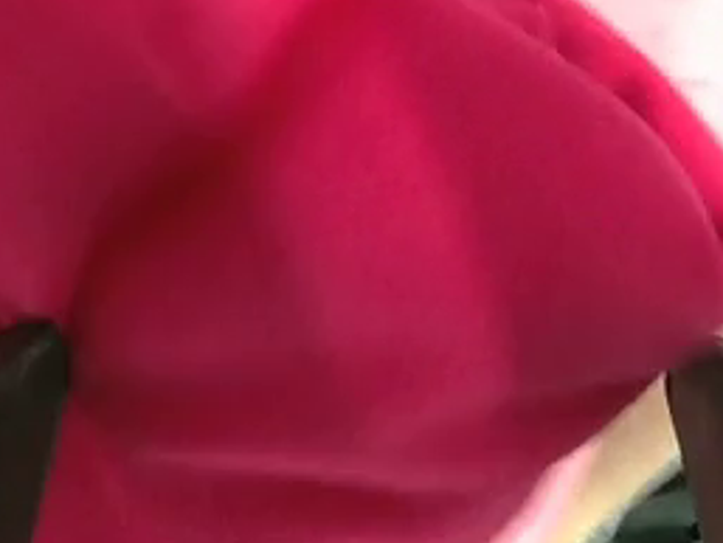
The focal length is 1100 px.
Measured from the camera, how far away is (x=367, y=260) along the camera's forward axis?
130 millimetres

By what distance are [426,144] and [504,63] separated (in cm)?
1.3

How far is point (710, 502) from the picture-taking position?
0.135 m

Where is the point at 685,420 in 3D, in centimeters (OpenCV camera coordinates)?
(4.3, 2.0, 14.5)

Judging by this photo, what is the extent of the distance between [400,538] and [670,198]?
58 millimetres

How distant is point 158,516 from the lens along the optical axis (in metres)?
0.147

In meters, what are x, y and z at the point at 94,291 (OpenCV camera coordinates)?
(-0.033, 0.002, 0.139)

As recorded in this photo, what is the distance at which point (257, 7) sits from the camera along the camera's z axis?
0.414 ft

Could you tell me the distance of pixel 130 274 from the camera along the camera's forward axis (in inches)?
5.38

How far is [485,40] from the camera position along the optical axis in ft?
0.409

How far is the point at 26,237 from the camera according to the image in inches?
5.36

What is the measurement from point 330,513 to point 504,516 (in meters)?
0.024

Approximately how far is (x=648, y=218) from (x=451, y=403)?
0.107ft

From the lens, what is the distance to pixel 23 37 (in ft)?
0.414

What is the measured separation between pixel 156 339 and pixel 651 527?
0.593 feet

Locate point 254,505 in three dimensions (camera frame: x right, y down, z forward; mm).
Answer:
(-14, 30, 146)

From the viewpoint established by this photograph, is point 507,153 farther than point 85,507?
No

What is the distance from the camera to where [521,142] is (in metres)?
0.127
